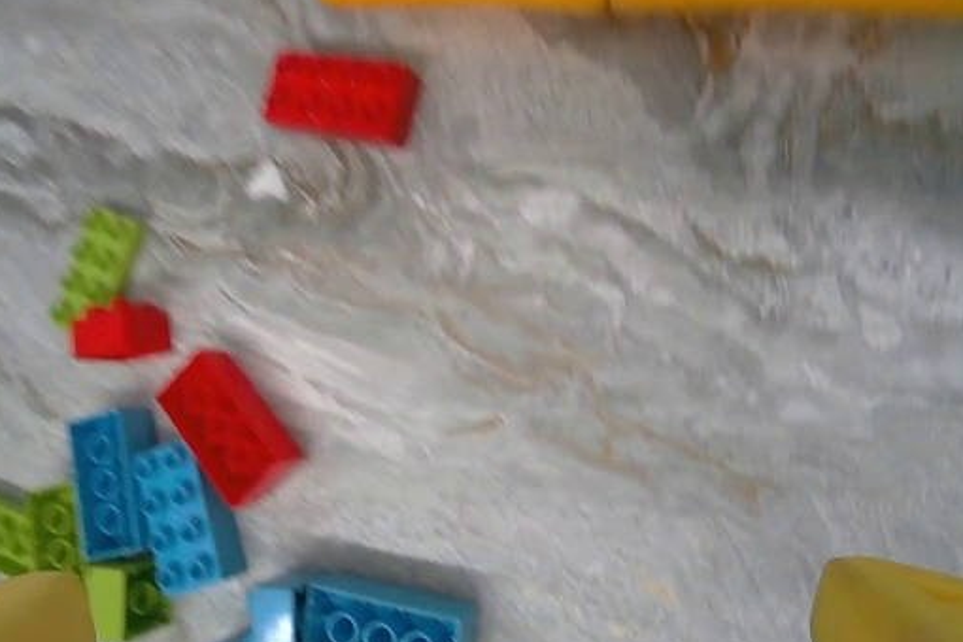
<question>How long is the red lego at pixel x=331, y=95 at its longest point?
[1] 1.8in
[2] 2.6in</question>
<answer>2</answer>
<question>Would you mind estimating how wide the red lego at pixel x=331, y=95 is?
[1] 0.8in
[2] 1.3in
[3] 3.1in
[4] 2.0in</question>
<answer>2</answer>
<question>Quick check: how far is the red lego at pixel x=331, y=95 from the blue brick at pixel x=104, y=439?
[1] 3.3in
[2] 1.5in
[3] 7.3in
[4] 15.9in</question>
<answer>3</answer>
